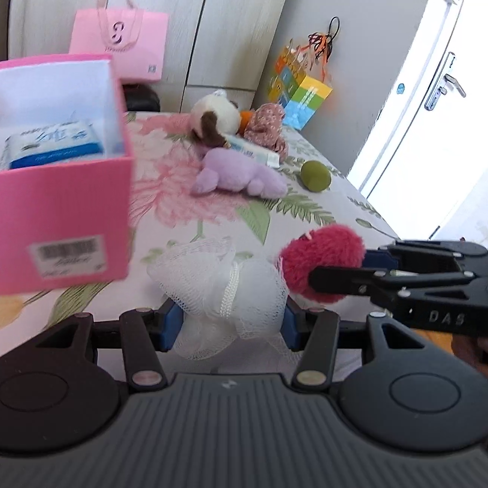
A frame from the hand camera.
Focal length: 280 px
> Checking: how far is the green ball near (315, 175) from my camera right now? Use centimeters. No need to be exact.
About 36 centimeters.
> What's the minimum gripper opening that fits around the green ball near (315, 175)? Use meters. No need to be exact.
0.05 meters
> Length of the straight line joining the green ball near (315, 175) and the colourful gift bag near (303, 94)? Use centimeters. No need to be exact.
Best guess: 56 centimeters.
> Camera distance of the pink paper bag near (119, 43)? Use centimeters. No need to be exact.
Approximately 69 centimeters.
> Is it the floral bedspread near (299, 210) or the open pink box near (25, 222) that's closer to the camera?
The open pink box is in front.
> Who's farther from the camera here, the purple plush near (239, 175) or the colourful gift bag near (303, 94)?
The colourful gift bag is deeper.
